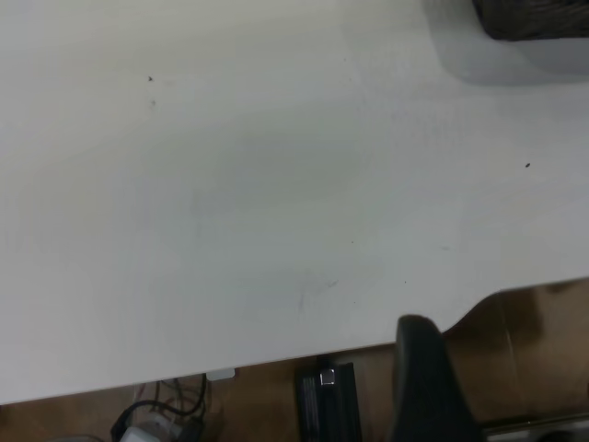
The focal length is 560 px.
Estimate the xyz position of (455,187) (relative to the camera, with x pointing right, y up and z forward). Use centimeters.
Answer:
(11.7, 3.1, 42.7)

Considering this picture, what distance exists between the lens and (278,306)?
408 mm

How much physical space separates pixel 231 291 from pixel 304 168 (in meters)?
0.11

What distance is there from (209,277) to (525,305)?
103.8 centimetres

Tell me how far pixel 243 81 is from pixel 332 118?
78mm

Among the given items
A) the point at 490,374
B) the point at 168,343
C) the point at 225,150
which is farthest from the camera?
the point at 490,374

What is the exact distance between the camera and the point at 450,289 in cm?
40.9

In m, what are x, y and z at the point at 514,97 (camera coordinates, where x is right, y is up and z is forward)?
(0.167, 0.102, 0.444)

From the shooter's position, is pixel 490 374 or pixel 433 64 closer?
pixel 433 64

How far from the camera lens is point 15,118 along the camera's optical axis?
44.6cm

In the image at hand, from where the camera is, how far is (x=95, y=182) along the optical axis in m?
0.43

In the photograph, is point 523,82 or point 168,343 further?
point 523,82

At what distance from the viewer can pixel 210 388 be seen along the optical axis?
1205 mm

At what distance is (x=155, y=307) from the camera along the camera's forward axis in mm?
409

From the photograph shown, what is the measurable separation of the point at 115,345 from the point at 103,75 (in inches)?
8.38

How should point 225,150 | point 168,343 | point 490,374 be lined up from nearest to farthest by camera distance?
point 168,343 < point 225,150 < point 490,374

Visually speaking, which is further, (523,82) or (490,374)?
(490,374)

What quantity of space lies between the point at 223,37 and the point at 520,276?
0.30m

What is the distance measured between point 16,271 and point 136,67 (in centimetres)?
18.2

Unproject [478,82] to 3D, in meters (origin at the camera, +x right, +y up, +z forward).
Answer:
(0.140, 0.115, 0.448)

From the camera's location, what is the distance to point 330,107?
0.45 m

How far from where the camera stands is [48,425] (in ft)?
3.94

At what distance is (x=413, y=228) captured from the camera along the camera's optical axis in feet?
1.38
